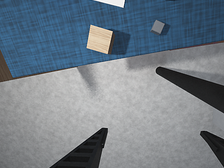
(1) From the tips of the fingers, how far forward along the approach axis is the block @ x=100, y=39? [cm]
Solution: 17 cm or so.
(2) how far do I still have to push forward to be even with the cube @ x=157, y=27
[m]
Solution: 0.20 m along the approach axis.
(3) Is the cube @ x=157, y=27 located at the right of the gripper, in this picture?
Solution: yes
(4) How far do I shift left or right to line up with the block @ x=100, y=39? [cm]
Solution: Close to 9 cm to the left.
